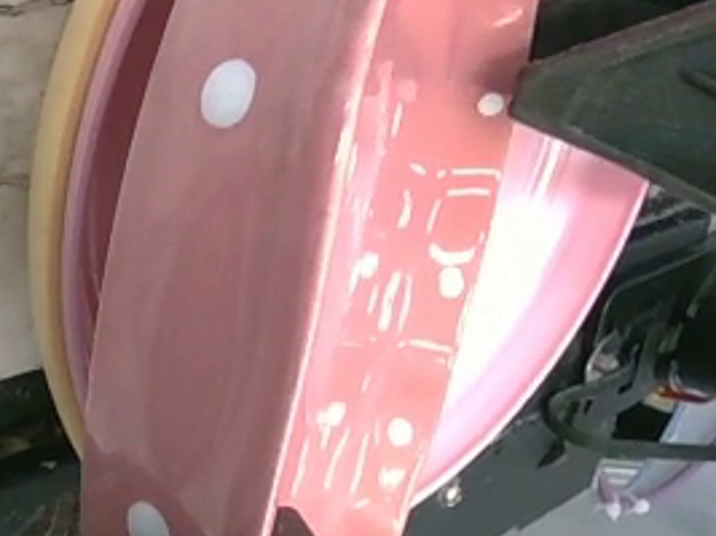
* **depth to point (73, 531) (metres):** 0.121
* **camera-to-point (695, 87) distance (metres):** 0.242
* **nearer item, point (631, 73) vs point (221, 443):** point (221, 443)
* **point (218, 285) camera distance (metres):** 0.115
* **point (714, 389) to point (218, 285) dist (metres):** 0.421
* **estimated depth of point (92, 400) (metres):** 0.124
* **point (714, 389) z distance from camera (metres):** 0.494
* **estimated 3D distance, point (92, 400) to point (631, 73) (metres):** 0.158
